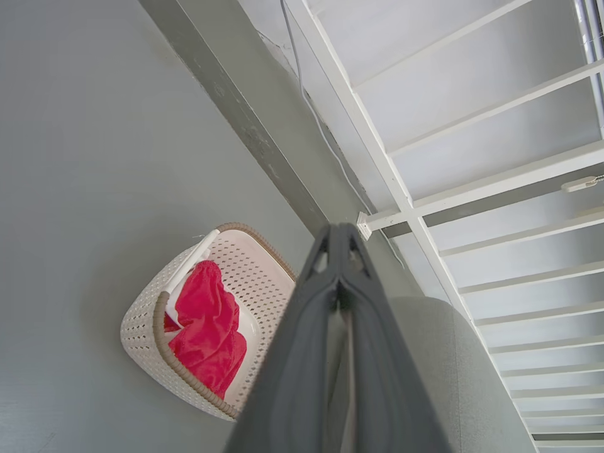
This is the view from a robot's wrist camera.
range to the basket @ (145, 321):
14.4 inches.
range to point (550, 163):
27.2 inches.
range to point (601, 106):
24.7 inches.
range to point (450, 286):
40.3 inches.
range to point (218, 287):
18.7 inches.
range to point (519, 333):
44.8 inches.
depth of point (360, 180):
44.9 inches.
